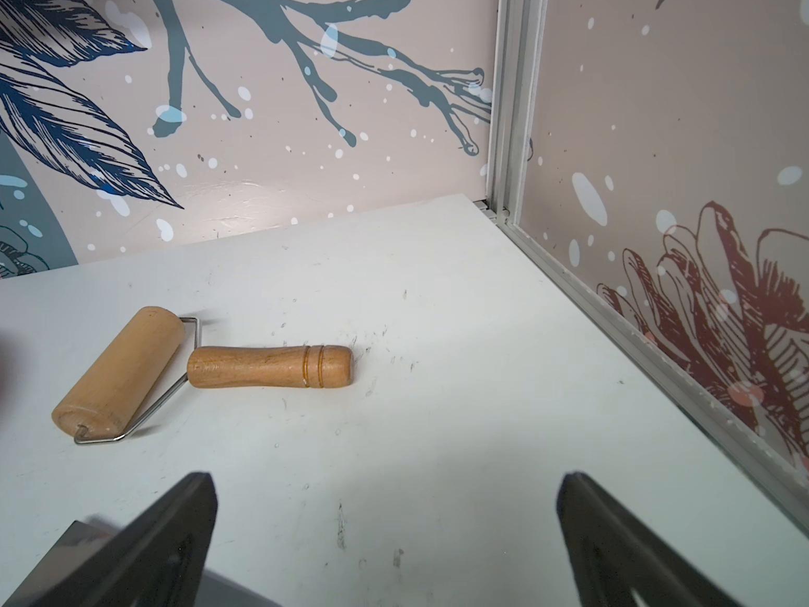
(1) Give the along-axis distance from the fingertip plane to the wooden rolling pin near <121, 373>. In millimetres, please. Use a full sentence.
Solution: The axial distance from the jaws to the wooden rolling pin near <121, 373> is 135 mm.
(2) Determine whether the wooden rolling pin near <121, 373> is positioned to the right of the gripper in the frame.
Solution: No.
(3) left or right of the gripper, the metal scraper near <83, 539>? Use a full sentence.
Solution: For alignment with the metal scraper near <83, 539>, the direction of travel is left.
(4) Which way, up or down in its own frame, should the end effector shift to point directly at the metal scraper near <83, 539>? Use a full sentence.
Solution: In gripper coordinates, the vertical direction toward the metal scraper near <83, 539> is down.
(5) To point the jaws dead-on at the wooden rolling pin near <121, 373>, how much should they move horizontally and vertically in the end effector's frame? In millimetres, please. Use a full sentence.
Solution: The alignment correction needed for the wooden rolling pin near <121, 373> in the end effector's frame is 190 mm left and 74 mm down.
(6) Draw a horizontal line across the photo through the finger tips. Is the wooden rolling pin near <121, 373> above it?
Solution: Yes.
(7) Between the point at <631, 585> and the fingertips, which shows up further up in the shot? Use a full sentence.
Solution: The fingertips are further up in the shot.
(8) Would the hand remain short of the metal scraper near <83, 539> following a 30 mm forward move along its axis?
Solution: Yes.
